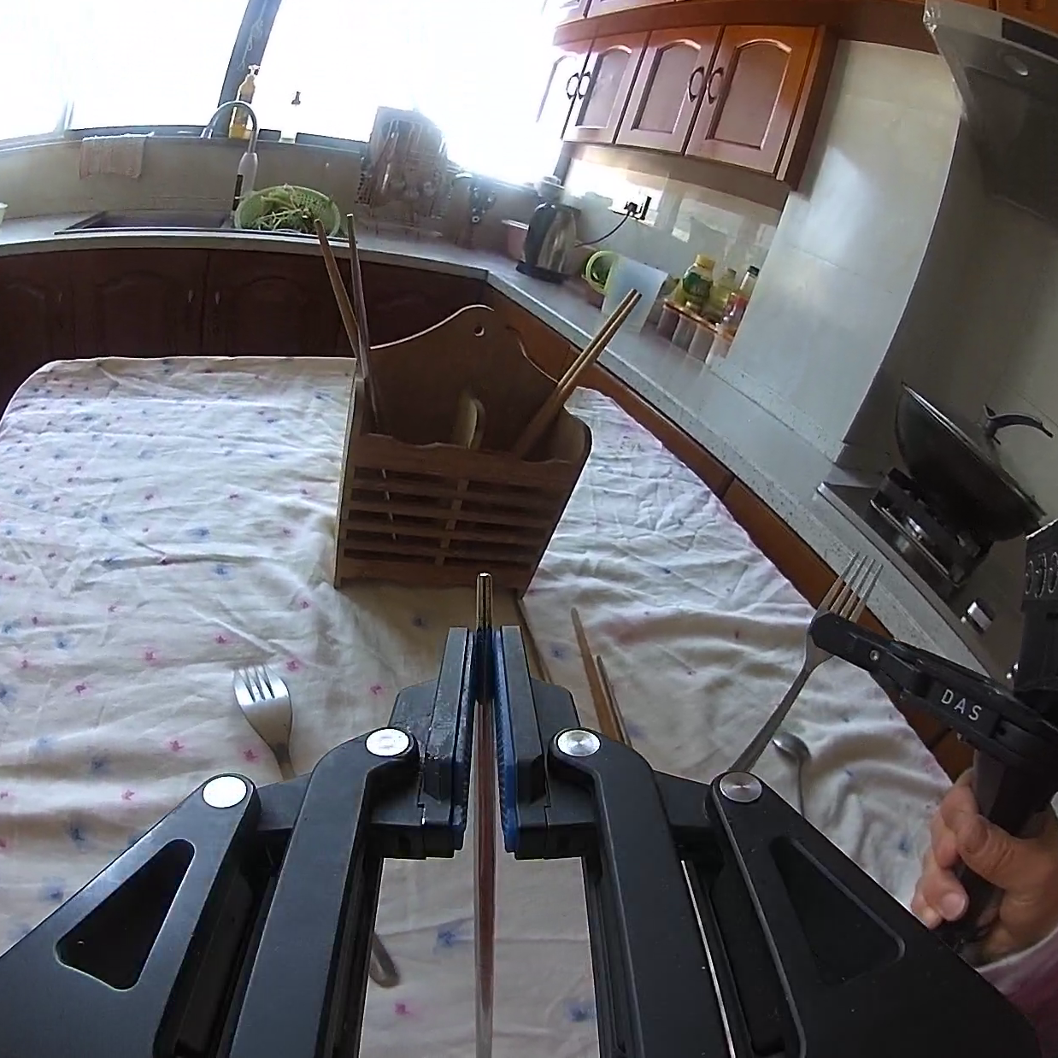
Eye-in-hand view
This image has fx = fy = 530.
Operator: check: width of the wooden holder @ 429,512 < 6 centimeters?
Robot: no
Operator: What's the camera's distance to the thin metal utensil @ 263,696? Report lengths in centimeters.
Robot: ~25.1 centimeters
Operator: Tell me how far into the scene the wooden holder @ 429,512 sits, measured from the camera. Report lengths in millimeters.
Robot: ~326 millimeters
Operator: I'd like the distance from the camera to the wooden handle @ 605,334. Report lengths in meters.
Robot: ~0.350 meters
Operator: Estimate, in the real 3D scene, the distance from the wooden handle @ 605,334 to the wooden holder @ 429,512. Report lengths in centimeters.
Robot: ~17.4 centimeters
